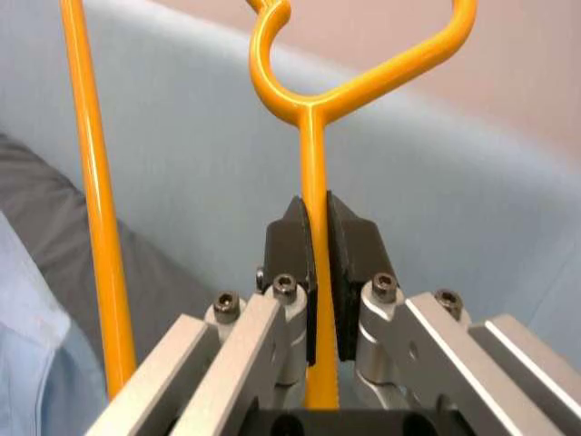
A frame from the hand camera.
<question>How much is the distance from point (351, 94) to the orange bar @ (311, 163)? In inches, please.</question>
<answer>1.4</answer>
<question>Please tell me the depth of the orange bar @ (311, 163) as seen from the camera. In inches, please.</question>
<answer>5.6</answer>
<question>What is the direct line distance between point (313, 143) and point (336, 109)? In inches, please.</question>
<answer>0.8</answer>
